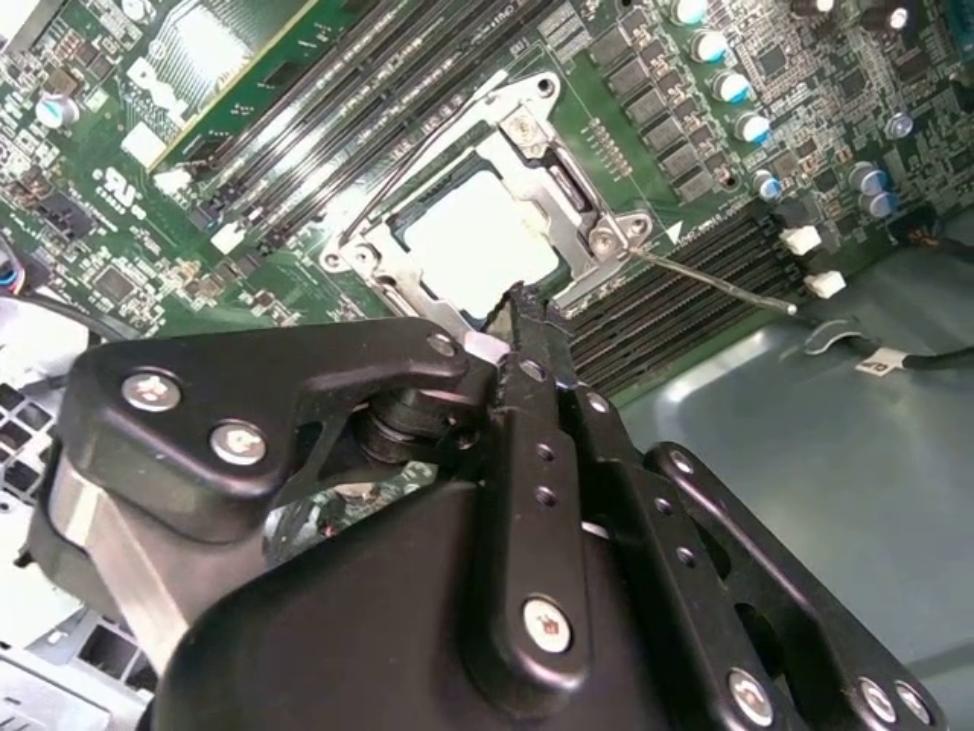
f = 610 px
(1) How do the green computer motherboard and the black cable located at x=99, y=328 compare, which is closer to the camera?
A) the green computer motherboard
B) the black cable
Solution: A)
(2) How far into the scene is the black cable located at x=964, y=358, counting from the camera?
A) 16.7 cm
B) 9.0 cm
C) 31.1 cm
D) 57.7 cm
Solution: A)
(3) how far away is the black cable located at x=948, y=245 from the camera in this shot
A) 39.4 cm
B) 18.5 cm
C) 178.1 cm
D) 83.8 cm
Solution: B)
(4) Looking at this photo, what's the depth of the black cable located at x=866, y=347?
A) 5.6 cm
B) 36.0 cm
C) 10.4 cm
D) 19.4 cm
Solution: D)
